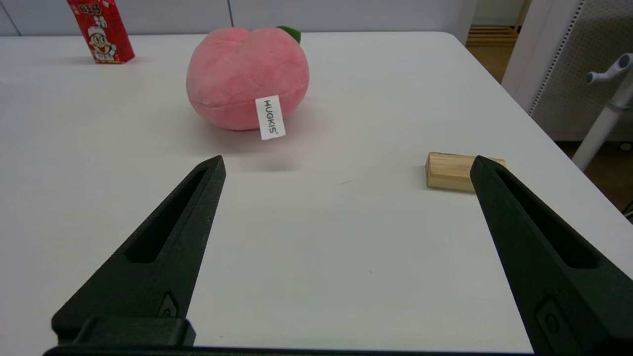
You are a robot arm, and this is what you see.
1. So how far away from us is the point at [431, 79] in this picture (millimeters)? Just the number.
478
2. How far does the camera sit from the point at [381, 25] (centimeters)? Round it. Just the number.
61
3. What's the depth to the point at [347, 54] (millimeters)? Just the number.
540
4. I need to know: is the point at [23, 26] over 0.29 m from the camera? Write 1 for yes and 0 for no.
1
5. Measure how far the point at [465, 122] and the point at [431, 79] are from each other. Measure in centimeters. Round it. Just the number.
11
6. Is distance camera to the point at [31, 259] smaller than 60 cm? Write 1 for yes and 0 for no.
1
